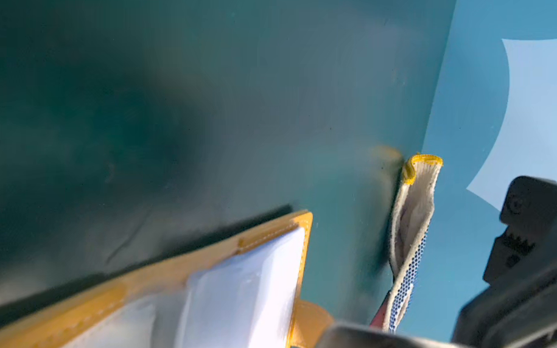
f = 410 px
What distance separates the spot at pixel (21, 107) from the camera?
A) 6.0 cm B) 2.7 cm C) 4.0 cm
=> A)
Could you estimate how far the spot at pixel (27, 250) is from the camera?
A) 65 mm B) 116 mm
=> A)
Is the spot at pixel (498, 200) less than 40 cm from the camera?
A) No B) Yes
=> A)
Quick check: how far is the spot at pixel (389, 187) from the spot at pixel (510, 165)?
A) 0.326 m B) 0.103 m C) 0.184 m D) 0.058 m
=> A)
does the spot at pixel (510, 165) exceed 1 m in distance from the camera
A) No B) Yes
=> A)
